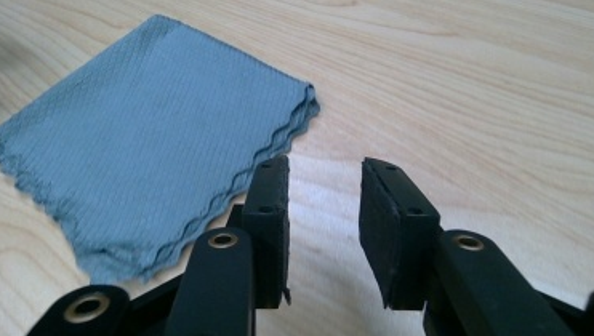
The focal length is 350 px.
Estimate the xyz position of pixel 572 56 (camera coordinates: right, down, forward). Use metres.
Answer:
(0.144, -0.058, 0.182)

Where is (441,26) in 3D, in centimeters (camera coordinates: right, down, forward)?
(8.4, -8.2, 20.3)

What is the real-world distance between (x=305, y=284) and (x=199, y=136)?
0.286ft

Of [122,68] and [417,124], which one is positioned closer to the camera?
[417,124]

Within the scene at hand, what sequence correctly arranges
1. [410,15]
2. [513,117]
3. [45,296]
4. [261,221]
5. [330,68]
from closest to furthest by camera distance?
[261,221]
[45,296]
[513,117]
[330,68]
[410,15]

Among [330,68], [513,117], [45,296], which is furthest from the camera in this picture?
[330,68]

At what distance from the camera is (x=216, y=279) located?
0.203 feet

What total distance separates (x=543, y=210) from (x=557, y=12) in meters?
0.137

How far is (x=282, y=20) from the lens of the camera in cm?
21.8

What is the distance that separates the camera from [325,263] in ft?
0.433

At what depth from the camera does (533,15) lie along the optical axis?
0.665ft

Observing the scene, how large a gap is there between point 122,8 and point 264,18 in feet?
0.338

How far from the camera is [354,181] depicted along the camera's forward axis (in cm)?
15.0

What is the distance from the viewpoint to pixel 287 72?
19.1cm

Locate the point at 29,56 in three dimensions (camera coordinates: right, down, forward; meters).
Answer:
(-0.168, -0.070, 0.219)

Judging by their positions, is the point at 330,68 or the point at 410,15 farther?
the point at 410,15

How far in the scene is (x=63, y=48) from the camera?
221 millimetres

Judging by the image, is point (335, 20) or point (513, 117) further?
point (335, 20)

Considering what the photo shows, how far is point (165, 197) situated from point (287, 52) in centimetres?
10.7

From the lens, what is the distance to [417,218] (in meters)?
0.069

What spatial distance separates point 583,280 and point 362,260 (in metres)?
0.077

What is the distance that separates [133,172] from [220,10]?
12.9cm

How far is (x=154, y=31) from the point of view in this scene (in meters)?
0.212
